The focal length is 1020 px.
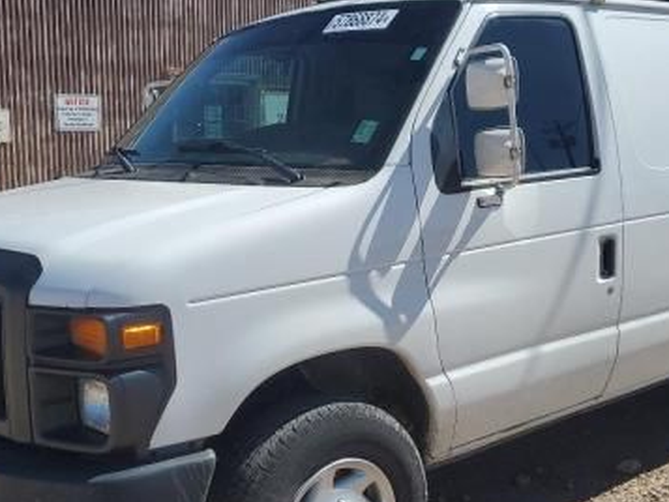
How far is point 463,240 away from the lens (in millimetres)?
3652

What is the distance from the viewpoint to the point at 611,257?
4221mm

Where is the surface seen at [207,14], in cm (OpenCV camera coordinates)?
(-204, -382, 1680)

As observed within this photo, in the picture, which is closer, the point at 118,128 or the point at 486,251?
the point at 486,251

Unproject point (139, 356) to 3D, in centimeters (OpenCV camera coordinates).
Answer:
(-54, 30, 289)

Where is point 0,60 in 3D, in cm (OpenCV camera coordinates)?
(-462, -264, 1463)

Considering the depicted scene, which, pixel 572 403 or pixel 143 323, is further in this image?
pixel 572 403

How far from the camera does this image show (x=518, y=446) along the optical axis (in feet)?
18.0

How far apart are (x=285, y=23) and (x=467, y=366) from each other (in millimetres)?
1768

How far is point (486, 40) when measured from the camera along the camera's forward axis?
391 cm

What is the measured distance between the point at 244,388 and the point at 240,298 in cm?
27

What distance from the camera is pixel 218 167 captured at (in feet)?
12.7

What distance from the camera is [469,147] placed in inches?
147

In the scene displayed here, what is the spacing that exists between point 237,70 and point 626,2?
1.76m

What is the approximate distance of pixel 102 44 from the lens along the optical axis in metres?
15.7

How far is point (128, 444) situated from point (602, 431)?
11.6 ft

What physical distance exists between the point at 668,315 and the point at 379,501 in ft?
5.80

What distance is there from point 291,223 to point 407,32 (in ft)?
3.60

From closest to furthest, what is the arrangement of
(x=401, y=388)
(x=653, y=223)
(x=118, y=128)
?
(x=401, y=388), (x=653, y=223), (x=118, y=128)

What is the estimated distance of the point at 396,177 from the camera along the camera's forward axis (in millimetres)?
3488

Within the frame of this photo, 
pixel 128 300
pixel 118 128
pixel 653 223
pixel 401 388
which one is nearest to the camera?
pixel 128 300

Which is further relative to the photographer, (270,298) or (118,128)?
(118,128)

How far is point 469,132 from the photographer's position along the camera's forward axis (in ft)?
12.3
